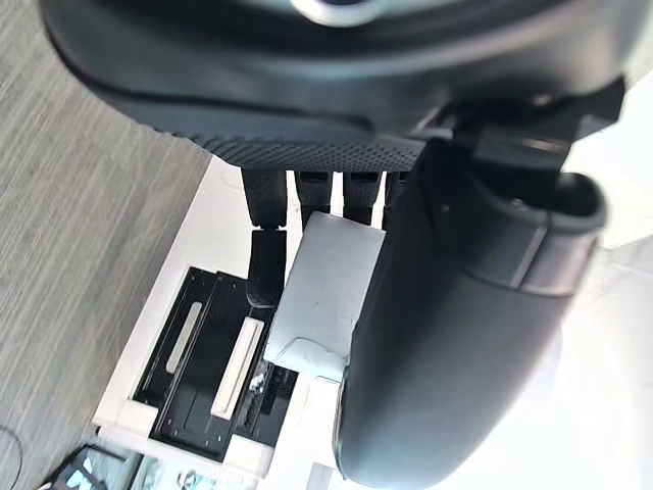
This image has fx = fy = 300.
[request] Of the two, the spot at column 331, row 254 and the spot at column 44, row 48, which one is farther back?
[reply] The spot at column 44, row 48
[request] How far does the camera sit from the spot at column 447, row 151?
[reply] About 0.049 meters
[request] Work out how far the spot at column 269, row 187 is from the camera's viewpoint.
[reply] About 0.124 meters
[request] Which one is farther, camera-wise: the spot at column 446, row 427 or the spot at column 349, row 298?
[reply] The spot at column 349, row 298
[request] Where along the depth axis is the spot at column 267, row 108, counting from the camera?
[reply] About 0.048 meters
